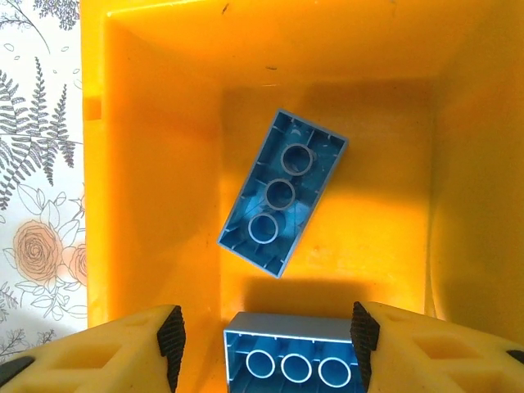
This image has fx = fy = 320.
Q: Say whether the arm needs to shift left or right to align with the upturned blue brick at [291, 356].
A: Right.
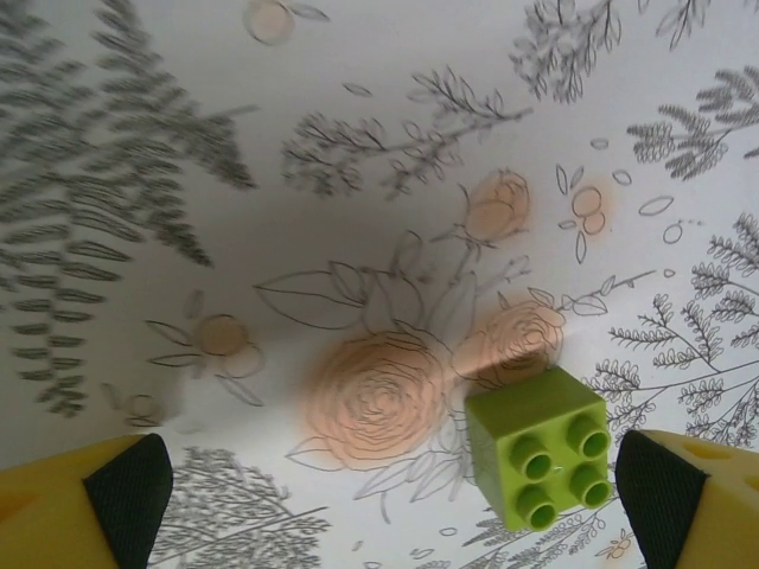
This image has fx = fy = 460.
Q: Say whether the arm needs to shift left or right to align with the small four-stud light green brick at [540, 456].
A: Right.
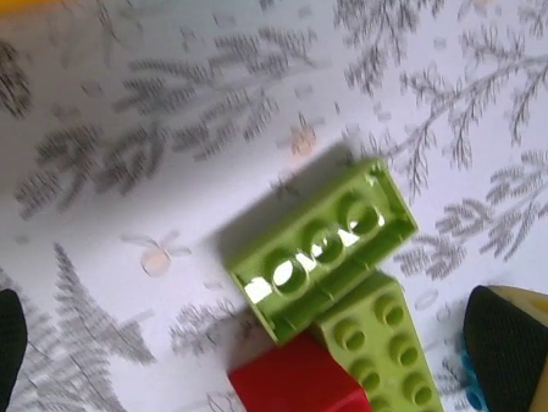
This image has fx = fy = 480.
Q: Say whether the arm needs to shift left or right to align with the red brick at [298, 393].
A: Right.
